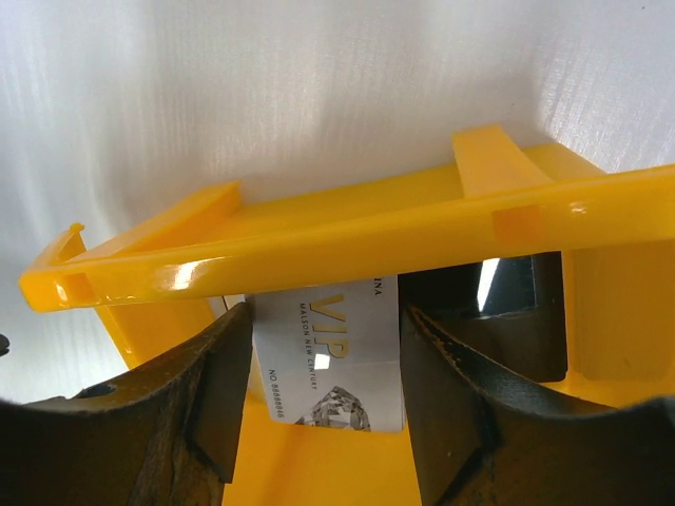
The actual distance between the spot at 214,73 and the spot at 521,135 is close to 10 centimetres.
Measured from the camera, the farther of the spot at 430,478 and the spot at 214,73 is the spot at 214,73.
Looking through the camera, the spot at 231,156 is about 15 centimetres away.
